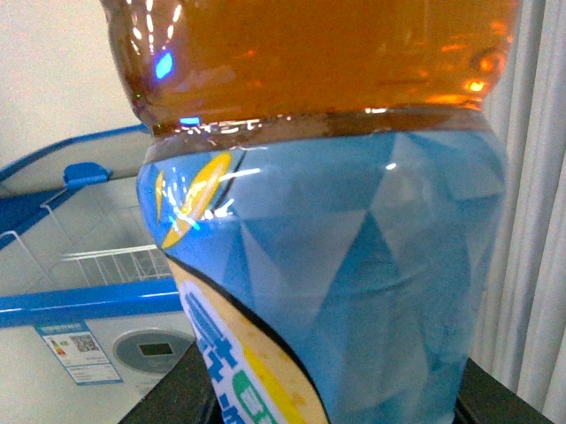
Q1. Give me the depth of the drink at (327, 213). (in mm) A rough figure will do. Answer in a sentence.
A1. The drink at (327, 213) appears at a camera distance of 57 millimetres.

Q2. Give me the depth of the fridge at (80, 301). (in mm) A rough figure will do. Answer in a sentence.
A2. The fridge at (80, 301) appears at a camera distance of 379 millimetres.

Q3. Give me the depth of the spot at (535, 114). (in mm) A rough figure will do. Answer in a sentence.
A3. The spot at (535, 114) appears at a camera distance of 368 millimetres.

Q4. Give me the depth of the spot at (446, 196). (in mm) A rough figure will do. Answer in a sentence.
A4. The spot at (446, 196) appears at a camera distance of 60 millimetres.

Q5. Give me the depth of the spot at (102, 318). (in mm) A rough figure will do. Answer in a sentence.
A5. The spot at (102, 318) appears at a camera distance of 382 millimetres.

Q6. Give me the depth of the spot at (164, 352). (in mm) A rough figure will do. Answer in a sentence.
A6. The spot at (164, 352) appears at a camera distance of 401 millimetres.

Q7. The spot at (103, 170) vs the spot at (552, 278): is the first one nearer the camera?
A7. no

Q8. In three-dimensional space, how far apart are the spot at (164, 352) and the drink at (327, 213)? (in mm) A rough figure will do. Answer in a sentence.
A8. Measured point to point, the spot at (164, 352) and the drink at (327, 213) are 404 millimetres apart.

